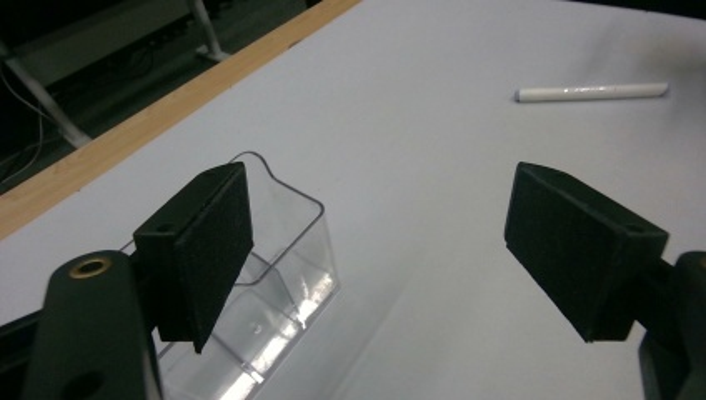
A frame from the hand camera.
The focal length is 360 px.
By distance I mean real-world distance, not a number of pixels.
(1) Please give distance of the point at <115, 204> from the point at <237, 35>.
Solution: approximately 2062 mm
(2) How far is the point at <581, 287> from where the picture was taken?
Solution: approximately 76 mm
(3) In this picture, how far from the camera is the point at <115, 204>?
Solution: approximately 341 mm
